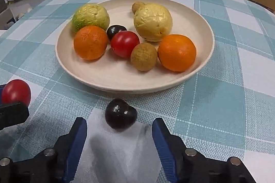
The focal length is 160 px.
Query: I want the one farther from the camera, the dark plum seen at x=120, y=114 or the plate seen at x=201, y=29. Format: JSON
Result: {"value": "plate"}
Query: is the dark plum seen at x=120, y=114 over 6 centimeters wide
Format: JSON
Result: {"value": false}
